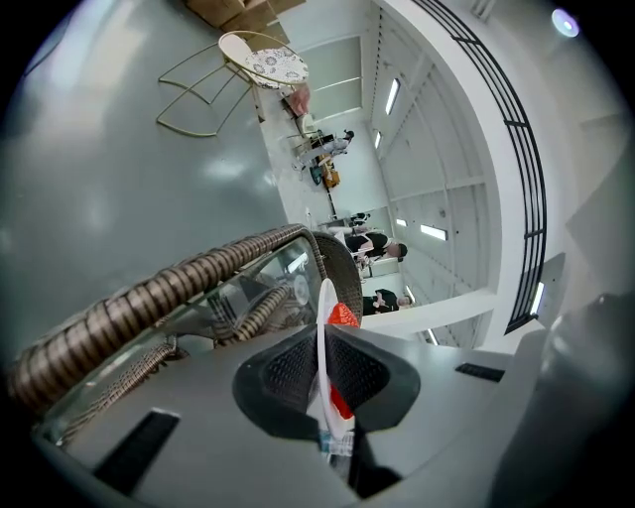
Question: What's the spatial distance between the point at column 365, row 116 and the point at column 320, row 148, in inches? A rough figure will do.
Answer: It comes to 126in.

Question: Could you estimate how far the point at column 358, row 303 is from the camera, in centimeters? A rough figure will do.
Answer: That's 59cm.

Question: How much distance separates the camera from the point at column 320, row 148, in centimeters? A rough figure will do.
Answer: It's about 291cm away.

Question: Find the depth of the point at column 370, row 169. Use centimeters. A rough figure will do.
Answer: I'd estimate 498cm.

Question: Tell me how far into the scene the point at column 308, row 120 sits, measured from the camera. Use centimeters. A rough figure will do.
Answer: 366cm or so.

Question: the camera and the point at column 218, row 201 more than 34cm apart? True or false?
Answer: true

